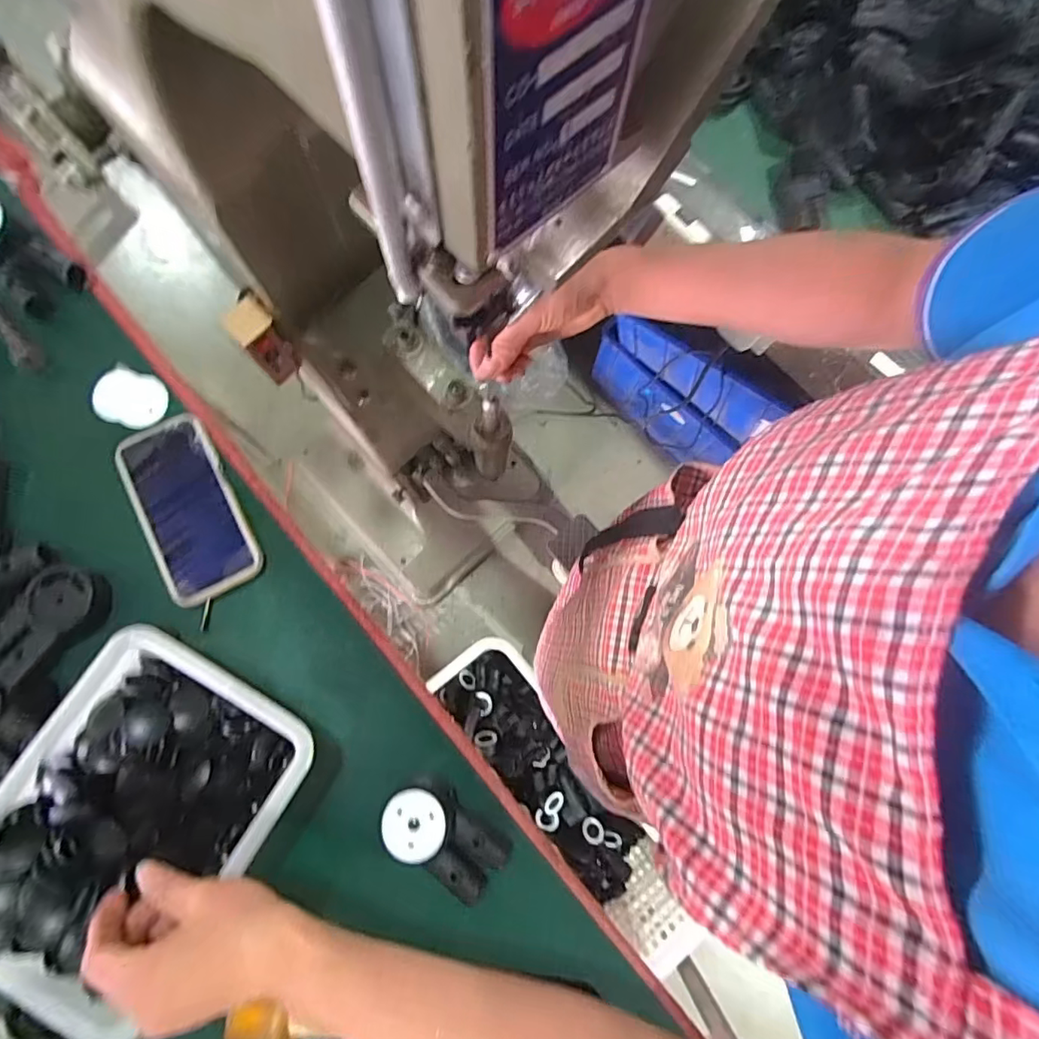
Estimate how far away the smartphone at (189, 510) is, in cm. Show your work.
Edges: (148, 428), (224, 594)
Actual span across the line of sight ≈ 16.6 cm
Span in the image = sqrt((224 - 148)^2 + (594 - 428)^2) = 183 px
Focal length ≈ 530 px
Distance = focal length * actual span / span in the image = 530 * 16.6 / 183 = 48.1 cm
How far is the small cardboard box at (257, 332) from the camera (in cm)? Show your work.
Edges: (235, 303), (294, 375)
Actual span across the line of sight ≈ 11.6 cm
Span in the image = sqrt((294 - 235)^2 + (375 - 303)^2) = 93 px
Distance = focal length * actual span / span in the image = 530 * 11.6 / 93 = 66.1 cm
